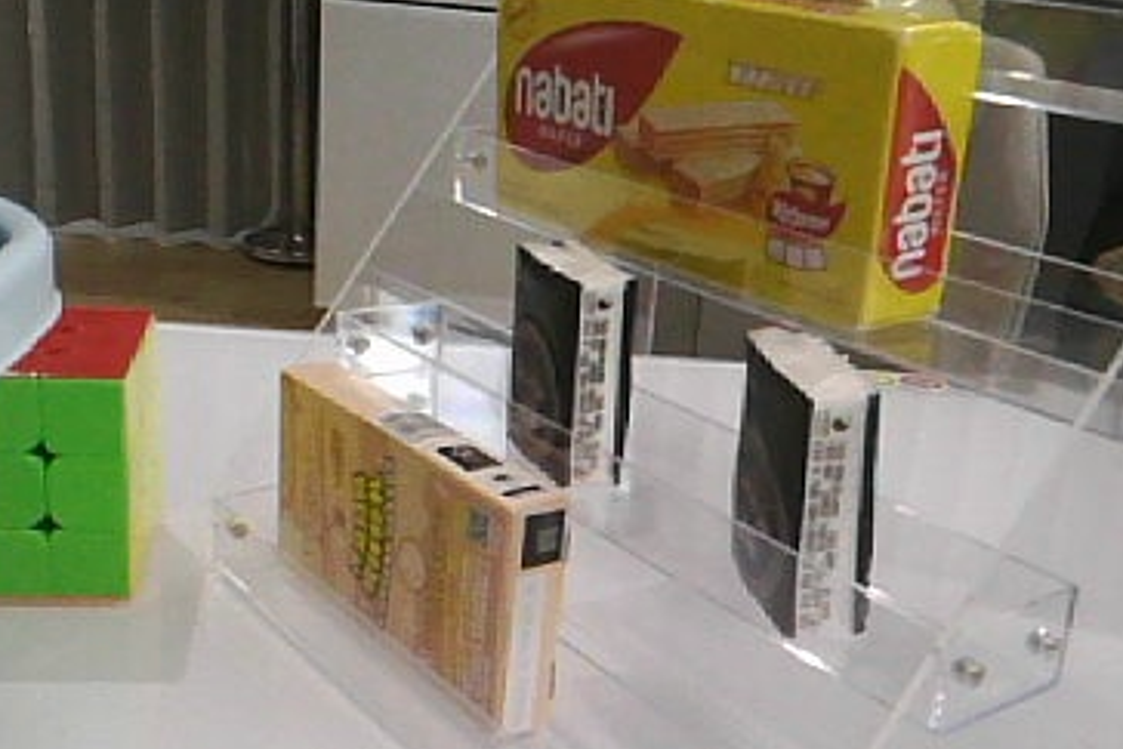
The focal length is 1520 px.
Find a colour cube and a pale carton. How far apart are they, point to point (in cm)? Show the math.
Colour cube: pixel (60, 457), depth ≈ 55.3 cm
Pale carton: pixel (418, 534), depth ≈ 51.7 cm
Difference in the image plane ≈ 13.4 cm
Depth difference = 55.3 - 51.7 = 3.6 cm
Straight-line distance = sqrt(difference in the image plane^2 + depth difference^2) = sqrt(13.4^2 + 3.6^2) = 13.9 cm
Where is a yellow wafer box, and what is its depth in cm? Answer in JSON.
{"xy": [741, 118], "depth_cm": 48.5}
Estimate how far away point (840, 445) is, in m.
0.41
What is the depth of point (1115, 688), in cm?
57.2
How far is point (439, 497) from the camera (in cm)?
50.0
